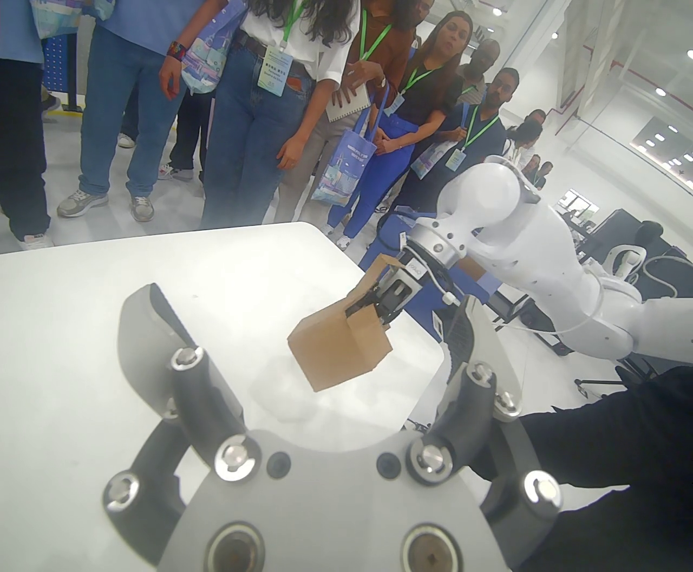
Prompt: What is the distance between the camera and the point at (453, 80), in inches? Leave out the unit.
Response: 56.4

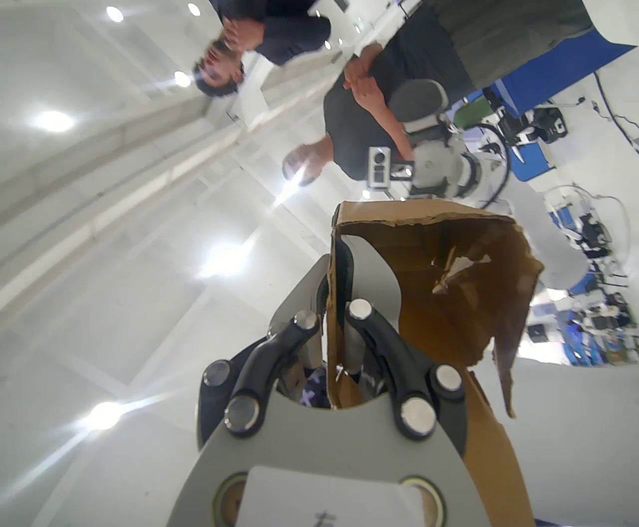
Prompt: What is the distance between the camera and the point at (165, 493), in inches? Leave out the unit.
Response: 108.1

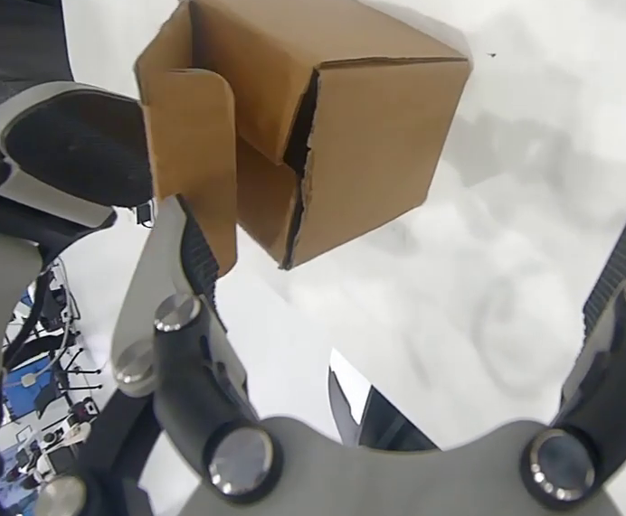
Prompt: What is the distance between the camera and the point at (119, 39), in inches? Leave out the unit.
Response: 16.0

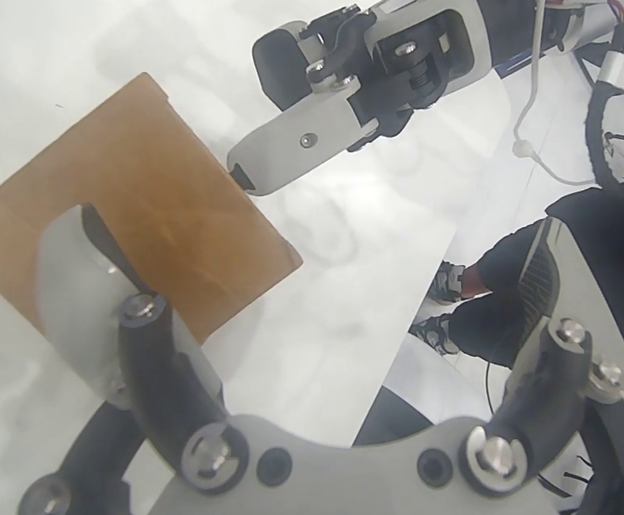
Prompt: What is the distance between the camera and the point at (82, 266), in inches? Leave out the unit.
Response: 3.4

